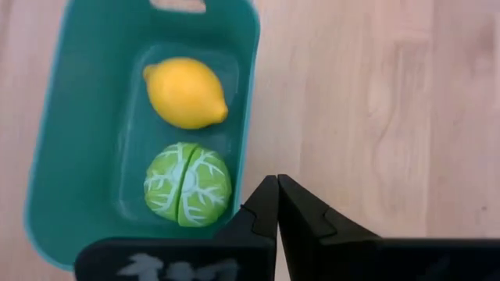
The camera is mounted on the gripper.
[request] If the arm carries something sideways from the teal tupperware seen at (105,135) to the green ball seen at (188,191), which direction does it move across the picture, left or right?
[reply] right
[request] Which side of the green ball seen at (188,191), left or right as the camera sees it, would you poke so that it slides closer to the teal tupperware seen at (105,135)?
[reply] right
